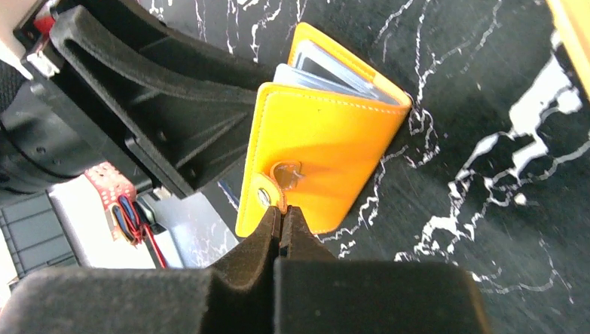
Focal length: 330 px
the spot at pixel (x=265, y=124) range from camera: 14.5 centimeters.
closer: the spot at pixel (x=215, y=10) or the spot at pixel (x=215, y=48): The spot at pixel (x=215, y=48).
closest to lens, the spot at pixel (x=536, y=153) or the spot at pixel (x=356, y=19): The spot at pixel (x=536, y=153).
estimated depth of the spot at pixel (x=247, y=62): 21.0 centimeters.
